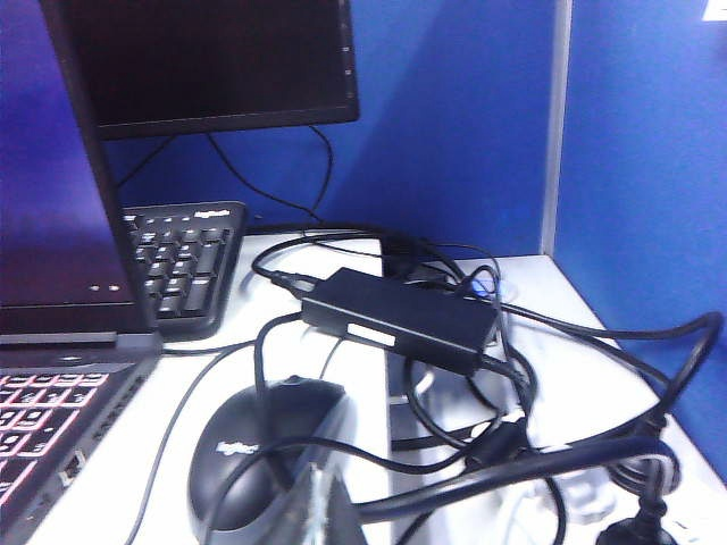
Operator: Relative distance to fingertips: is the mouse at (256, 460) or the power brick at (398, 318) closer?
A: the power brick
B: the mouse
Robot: B
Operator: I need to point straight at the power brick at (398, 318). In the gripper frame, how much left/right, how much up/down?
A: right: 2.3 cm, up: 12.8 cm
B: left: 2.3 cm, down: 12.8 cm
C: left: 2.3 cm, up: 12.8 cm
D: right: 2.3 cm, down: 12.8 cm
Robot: D
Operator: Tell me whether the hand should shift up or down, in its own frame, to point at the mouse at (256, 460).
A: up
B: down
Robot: B
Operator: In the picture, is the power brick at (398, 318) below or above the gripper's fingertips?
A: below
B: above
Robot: B
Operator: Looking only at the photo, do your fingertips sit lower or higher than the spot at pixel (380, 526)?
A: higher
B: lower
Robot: A
